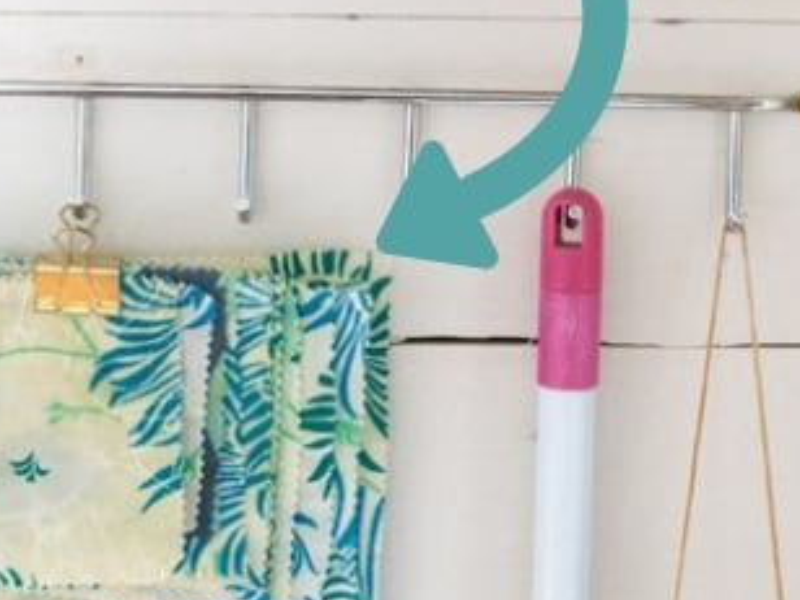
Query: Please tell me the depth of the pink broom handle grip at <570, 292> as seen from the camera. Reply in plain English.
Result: It's 40.4 in away.
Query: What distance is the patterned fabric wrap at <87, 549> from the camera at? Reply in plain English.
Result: I'd say 40.3 in.
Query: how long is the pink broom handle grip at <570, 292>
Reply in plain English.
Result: I'd say 3.1 in.
